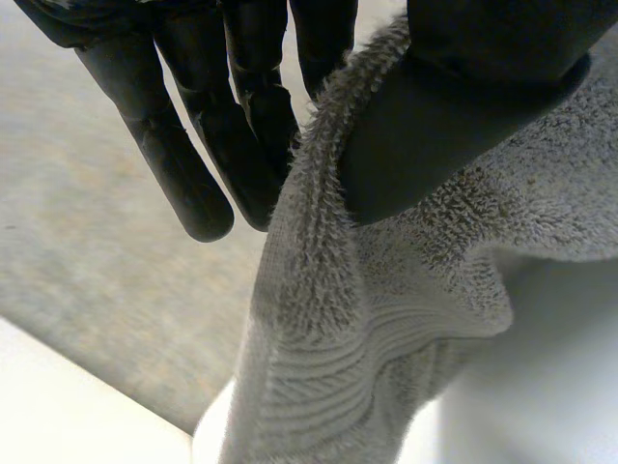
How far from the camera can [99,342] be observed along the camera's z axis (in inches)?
26.63

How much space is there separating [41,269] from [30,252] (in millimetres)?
32

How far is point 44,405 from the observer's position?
1.712 ft

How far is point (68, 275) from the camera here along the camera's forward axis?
0.651 meters

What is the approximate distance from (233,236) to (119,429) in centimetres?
36.7

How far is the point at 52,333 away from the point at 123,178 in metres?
0.295

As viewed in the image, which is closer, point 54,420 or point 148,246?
point 54,420

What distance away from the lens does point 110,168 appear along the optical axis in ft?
2.148

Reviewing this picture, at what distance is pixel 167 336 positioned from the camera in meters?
0.710

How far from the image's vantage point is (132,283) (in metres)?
0.683

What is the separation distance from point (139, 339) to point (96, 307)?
0.313ft

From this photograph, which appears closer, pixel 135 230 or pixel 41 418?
pixel 41 418

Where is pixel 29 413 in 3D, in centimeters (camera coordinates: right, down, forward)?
(-36.8, 23.4, 49.4)

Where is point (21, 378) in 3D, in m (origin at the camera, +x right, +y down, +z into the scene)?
(-0.415, 0.206, 0.541)

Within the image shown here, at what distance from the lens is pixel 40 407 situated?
0.514 metres

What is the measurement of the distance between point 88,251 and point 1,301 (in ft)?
0.507

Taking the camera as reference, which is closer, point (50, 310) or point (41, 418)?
point (41, 418)

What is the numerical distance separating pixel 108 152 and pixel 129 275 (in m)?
0.220

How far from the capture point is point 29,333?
63.8 centimetres

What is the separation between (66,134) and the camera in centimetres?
63.0

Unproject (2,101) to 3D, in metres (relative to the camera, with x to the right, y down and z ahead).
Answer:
(-0.491, -0.213, 0.601)
